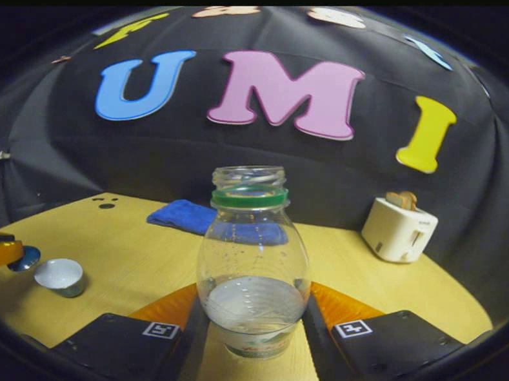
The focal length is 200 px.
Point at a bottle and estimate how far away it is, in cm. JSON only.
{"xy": [254, 283], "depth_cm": 9.9}
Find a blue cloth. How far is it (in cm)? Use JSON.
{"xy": [182, 215], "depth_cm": 57.3}
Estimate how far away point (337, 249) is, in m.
0.50
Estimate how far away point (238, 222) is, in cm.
9.8
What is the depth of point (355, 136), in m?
0.49
